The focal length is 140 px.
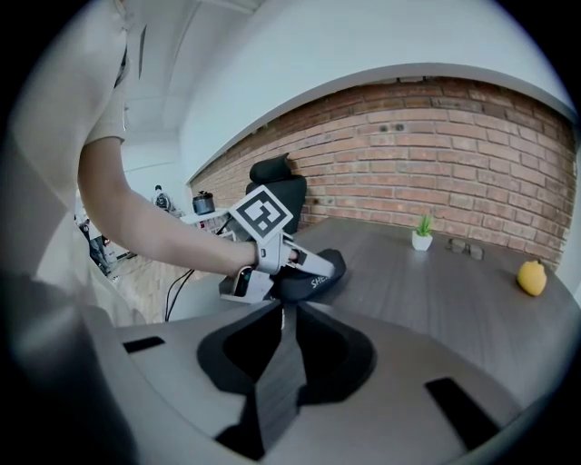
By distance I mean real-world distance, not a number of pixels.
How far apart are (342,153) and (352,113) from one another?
0.210 meters

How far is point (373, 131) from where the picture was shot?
1.586ft

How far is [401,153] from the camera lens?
1.455 feet

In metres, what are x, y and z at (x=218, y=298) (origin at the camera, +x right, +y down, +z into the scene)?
(-0.161, 0.141, 0.261)

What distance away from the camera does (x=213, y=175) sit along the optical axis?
1790 millimetres

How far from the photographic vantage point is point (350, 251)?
396mm

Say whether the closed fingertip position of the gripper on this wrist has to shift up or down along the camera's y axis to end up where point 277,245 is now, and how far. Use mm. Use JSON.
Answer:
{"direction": "up", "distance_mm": 37}

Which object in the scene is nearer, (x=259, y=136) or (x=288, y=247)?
(x=288, y=247)

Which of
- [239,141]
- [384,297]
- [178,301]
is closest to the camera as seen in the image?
[384,297]

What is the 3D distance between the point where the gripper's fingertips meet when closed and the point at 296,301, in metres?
0.133

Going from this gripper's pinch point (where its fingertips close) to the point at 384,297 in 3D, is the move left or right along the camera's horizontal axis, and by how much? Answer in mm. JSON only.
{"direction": "right", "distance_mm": 183}

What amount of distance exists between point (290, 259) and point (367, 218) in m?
0.599

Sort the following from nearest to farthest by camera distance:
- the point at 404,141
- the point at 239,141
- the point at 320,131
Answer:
the point at 404,141 → the point at 320,131 → the point at 239,141

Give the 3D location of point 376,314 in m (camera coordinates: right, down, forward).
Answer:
(0.142, 0.137, 0.189)

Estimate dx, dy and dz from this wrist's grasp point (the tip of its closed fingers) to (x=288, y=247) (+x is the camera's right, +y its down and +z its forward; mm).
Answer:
(1, -33, 90)

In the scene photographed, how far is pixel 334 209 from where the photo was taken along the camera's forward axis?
75.3cm

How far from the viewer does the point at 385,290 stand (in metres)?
0.235

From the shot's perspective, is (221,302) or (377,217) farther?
(377,217)

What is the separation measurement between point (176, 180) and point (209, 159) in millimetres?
2703

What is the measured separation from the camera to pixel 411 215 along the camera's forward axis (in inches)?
19.48

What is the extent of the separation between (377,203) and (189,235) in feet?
2.334

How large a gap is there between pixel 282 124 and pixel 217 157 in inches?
45.57

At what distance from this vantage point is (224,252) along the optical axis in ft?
0.572

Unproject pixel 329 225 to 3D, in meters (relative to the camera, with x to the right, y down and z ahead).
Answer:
(0.175, -0.038, 0.631)

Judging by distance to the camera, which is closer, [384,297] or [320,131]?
[384,297]

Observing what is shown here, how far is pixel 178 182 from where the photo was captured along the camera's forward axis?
303.6cm

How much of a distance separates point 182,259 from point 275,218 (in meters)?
0.139
